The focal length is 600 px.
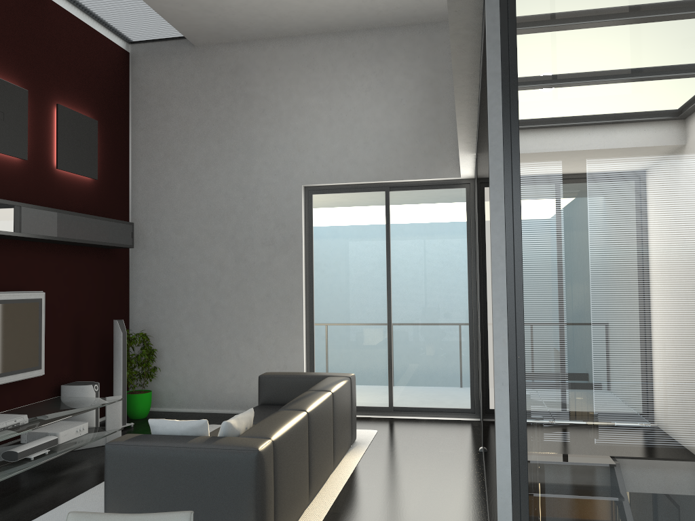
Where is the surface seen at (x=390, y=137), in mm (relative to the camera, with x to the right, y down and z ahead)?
(497, -1421, 6941)

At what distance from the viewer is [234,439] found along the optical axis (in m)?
3.31

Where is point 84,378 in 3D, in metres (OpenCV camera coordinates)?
(-2.89, 1.29, 6.61)

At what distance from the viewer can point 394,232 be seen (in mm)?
7018

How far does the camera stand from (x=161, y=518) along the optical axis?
4.83 feet

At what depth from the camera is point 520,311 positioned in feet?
7.24

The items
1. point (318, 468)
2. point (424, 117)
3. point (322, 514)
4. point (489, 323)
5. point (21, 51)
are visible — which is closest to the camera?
point (489, 323)

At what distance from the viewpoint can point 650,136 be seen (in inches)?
84.4

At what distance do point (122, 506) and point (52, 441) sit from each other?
2259 mm

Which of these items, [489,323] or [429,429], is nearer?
[489,323]

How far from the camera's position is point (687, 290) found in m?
2.10

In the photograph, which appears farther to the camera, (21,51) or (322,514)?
(21,51)

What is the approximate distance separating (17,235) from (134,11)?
3.01m

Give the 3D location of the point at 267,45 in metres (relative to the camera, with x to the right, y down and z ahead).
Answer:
(-0.96, -2.61, 7.28)

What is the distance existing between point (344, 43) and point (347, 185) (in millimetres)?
1676

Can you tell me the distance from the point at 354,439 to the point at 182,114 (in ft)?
14.6

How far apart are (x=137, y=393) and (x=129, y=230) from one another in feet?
6.21

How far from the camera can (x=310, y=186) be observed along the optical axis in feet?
23.7

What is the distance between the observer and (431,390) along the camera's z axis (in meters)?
6.87

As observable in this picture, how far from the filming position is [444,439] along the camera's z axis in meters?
5.83

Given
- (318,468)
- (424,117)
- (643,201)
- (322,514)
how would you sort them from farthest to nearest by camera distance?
(424,117), (318,468), (322,514), (643,201)

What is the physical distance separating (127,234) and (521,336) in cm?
576

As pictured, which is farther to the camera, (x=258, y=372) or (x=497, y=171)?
(x=258, y=372)
